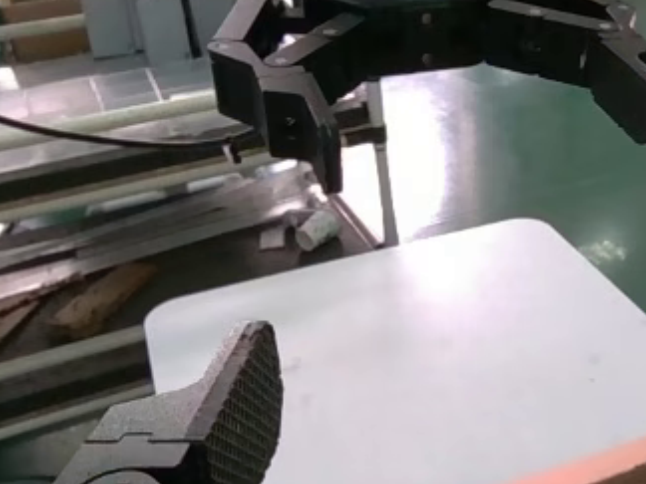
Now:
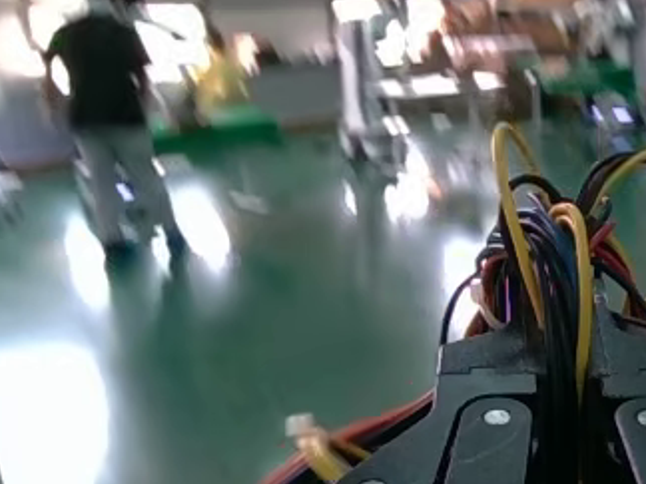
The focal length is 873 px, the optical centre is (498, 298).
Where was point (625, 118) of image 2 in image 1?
out of view
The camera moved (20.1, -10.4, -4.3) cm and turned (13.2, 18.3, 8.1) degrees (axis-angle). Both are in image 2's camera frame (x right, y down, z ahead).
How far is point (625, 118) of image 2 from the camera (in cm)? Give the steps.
In image 1: out of view, so can't triangulate
Depth ≈ 532.5 cm
